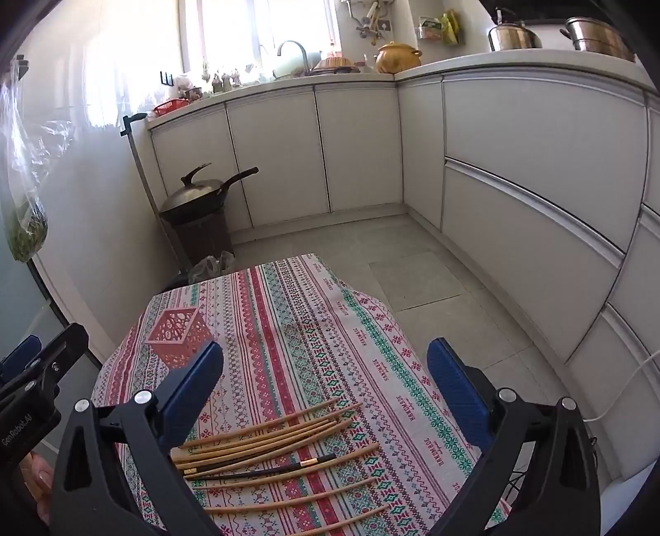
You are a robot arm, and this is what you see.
**Question:** I'd like the distance from the camera to the chopsticks at (274, 441). Tell me briefly.
**Answer:** Approximately 26.3 cm.

**Question:** How far from the camera would you say the spot at (247, 428) is? Tell me briefly.
**Answer:** The camera is 27.6 cm from the spot at (247, 428).

**Question:** Give me the range from the camera to the spot at (201, 87). Tell me briefly.
**Answer:** It's 122.1 cm away.

**Question:** Find the real distance, not the image one, between the spot at (310, 292) and the spot at (117, 276). Tell me briefly.
**Answer:** About 69.6 cm, straight-line.

**Question:** For this image, is the spot at (310, 292) less than 73 cm away from the camera? (yes/no)
**Answer:** Yes.

**Question:** How much distance separates the camera from the spot at (463, 418)? Tell me briefly.
**Answer:** The depth is 7.1 cm.

